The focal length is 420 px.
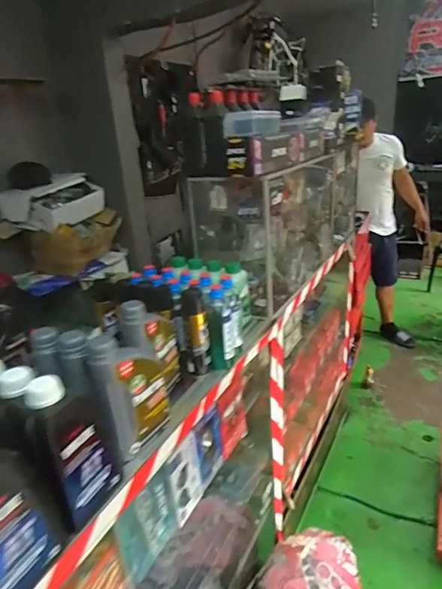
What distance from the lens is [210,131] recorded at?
1.066 metres

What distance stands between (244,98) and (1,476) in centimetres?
103.7

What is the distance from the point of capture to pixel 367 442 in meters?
2.102

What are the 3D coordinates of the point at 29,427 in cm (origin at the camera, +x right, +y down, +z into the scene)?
(-24.3, 16.8, 53.8)

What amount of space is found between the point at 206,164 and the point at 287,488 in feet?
3.909

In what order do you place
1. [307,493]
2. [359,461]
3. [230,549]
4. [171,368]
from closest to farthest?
[171,368], [230,549], [307,493], [359,461]

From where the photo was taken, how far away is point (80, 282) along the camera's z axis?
2.136m

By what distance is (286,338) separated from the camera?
1.325 meters

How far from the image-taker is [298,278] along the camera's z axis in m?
1.362

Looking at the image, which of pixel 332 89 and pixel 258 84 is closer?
pixel 258 84

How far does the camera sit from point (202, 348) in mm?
928

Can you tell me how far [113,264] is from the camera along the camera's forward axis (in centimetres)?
239.6

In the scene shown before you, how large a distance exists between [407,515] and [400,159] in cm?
197.9

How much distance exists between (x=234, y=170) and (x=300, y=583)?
1.126 metres

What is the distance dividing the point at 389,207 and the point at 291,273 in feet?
5.622

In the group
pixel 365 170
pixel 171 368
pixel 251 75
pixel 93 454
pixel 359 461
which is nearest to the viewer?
pixel 93 454

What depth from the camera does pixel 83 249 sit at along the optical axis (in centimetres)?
220.3

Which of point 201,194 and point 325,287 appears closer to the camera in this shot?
point 201,194

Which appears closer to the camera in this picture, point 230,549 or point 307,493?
point 230,549

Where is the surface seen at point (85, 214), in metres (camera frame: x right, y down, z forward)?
(-0.702, -0.414, 2.195)

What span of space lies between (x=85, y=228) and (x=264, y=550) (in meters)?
1.667

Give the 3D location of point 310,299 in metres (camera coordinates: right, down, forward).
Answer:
(0.383, 0.021, 1.826)

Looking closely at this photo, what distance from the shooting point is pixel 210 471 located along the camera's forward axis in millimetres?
961
